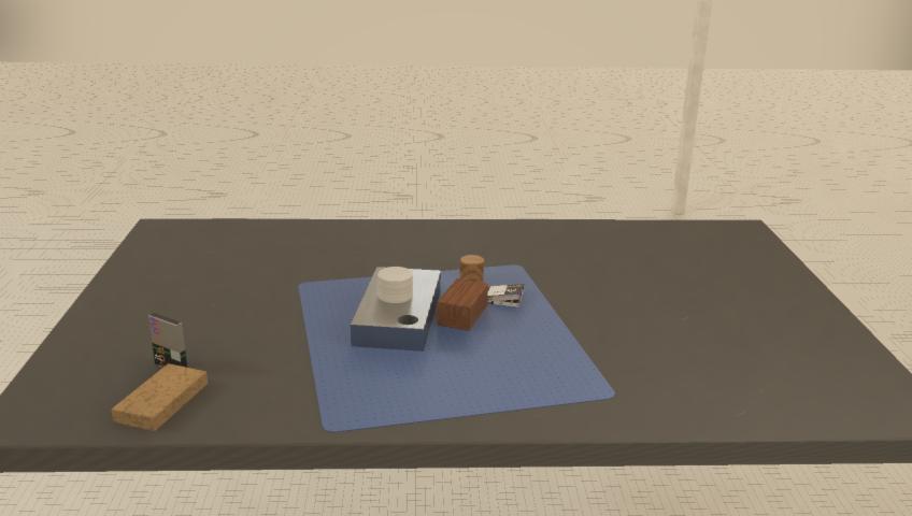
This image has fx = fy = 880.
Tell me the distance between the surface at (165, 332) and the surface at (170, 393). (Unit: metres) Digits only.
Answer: 0.076
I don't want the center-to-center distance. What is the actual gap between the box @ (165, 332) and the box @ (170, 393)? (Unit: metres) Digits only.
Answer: 0.005
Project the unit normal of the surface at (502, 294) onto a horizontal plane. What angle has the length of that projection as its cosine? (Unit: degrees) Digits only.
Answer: 79
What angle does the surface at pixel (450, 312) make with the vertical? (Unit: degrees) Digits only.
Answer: 0
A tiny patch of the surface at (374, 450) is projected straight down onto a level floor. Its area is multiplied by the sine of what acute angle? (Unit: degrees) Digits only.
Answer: 1
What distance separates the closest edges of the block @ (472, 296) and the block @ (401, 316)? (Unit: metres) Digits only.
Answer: 0.007
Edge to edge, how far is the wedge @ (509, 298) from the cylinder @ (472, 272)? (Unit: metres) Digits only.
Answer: 0.006
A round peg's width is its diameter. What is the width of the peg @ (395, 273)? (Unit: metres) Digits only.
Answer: 0.039
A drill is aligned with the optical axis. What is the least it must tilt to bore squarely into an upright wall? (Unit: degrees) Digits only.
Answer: 24
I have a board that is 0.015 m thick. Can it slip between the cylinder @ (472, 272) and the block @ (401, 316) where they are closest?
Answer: Yes.
